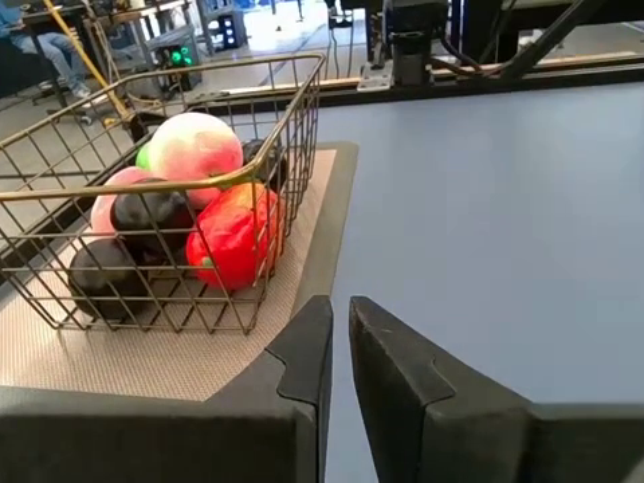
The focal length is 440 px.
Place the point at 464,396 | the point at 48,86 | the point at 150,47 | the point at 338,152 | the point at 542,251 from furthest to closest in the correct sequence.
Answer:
the point at 48,86
the point at 150,47
the point at 338,152
the point at 542,251
the point at 464,396

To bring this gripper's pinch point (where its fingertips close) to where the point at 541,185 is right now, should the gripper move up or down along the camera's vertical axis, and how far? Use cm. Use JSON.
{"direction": "up", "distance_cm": 7.4}

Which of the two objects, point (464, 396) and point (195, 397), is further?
point (195, 397)

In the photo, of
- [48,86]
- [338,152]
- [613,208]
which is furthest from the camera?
[48,86]

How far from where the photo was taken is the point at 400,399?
2.68 inches

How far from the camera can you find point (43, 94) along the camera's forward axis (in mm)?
4876

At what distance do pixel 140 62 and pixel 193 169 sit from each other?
4.878 m

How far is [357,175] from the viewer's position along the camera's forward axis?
48.8 cm

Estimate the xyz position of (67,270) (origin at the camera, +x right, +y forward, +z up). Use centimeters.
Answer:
(-16.9, 27.8, -1.9)

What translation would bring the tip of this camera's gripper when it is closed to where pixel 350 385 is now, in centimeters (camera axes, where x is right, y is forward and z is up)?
(1.2, 14.7, -6.5)

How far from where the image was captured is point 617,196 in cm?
39.5

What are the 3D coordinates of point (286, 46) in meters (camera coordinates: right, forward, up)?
(-0.371, 4.452, 2.001)

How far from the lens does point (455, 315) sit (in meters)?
0.295

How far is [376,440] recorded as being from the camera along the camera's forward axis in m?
0.083

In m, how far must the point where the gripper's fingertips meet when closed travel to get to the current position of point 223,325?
0.218

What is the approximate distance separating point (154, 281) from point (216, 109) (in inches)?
19.10

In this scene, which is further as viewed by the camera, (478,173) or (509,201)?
(478,173)

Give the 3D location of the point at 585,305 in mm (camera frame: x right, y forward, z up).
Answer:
(172, 291, -42)

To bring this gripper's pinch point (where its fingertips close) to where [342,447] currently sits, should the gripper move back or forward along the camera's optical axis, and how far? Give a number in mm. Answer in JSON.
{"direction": "forward", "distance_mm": 115}

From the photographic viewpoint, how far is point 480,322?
0.288m

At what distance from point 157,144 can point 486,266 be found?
10.72 inches

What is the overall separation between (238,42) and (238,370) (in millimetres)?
5045

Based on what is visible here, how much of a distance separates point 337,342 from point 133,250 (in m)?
0.168

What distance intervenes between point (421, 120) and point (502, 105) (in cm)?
12.0

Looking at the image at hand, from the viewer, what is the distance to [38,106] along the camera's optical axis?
4.610 metres

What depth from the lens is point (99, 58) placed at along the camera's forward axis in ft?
12.329
